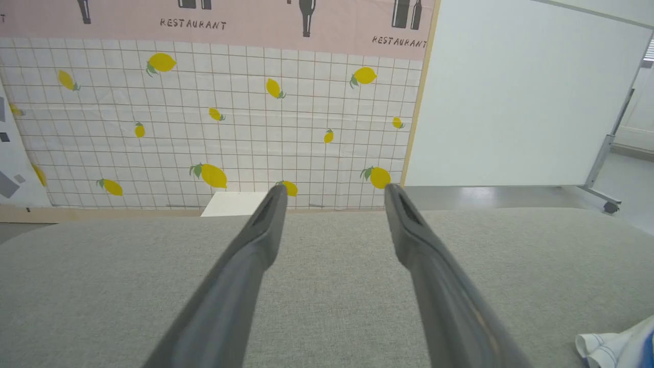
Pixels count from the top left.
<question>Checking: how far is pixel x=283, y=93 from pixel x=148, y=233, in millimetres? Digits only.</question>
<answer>553</answer>
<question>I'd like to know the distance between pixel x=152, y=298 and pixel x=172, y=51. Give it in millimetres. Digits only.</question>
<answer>690</answer>
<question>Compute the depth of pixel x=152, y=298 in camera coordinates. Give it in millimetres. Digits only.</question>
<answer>234</answer>
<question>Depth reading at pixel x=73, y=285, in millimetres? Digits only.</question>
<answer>242</answer>
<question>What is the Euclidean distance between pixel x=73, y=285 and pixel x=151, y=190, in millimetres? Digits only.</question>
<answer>694</answer>
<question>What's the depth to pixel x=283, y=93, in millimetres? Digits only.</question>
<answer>766</answer>
